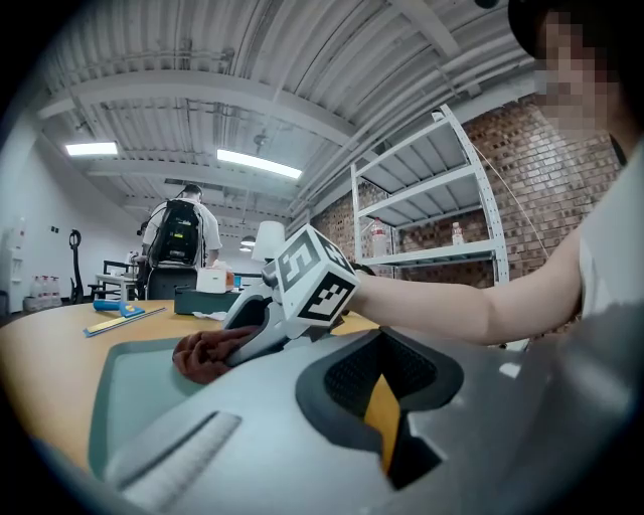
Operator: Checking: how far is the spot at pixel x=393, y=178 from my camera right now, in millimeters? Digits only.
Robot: 1257
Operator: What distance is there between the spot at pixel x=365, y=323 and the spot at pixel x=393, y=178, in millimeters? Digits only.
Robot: 1356
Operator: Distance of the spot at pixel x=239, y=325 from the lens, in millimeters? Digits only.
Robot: 189
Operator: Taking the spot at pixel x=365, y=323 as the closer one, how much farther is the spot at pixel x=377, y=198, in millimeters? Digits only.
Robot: 1458
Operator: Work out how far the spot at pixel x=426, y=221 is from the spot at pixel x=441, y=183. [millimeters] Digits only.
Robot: 592
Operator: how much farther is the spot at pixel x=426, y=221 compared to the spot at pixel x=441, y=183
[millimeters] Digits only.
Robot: 522
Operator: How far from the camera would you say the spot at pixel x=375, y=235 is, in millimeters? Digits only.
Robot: 1067
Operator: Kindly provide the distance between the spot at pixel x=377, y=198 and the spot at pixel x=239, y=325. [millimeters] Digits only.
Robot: 2058
